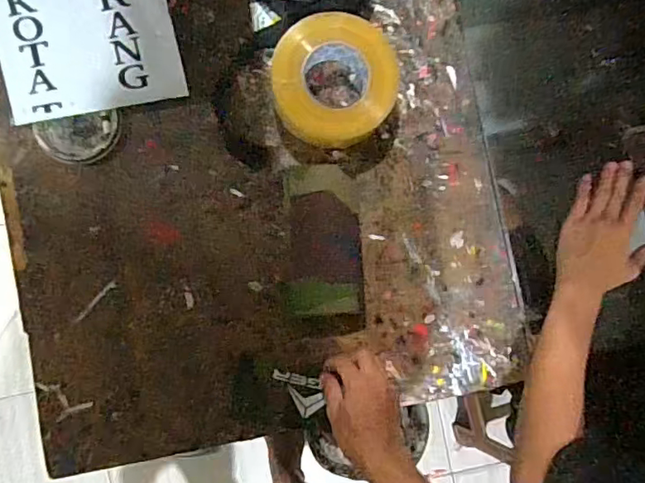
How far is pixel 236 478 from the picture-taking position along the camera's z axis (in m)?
1.236

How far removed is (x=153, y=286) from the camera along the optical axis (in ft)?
2.091

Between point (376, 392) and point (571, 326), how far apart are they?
0.839 feet

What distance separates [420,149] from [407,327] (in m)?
0.228

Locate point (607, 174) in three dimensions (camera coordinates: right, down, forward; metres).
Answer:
(0.371, -0.088, 0.686)

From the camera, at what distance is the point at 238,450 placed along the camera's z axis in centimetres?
124.9

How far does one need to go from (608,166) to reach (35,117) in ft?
2.370

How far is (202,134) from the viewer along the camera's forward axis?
0.650 meters

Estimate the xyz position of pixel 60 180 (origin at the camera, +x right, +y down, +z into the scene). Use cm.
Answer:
(-31.3, -7.3, 62.7)

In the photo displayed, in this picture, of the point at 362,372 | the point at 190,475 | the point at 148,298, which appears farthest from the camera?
the point at 190,475

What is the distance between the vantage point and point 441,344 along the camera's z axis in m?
0.661

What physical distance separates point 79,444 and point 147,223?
0.889 feet

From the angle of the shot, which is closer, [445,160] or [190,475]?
[445,160]

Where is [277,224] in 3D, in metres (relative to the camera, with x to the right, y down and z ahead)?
(-0.055, -0.021, 0.646)

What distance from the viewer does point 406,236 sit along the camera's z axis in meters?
0.669

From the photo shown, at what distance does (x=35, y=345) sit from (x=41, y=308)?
4.4cm

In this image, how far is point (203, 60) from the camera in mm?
643

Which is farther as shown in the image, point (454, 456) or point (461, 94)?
point (454, 456)

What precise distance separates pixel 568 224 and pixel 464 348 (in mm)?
205

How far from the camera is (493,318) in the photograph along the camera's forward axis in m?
0.672

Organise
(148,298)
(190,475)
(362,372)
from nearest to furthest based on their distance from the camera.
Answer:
(362,372)
(148,298)
(190,475)

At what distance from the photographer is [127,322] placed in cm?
63.3
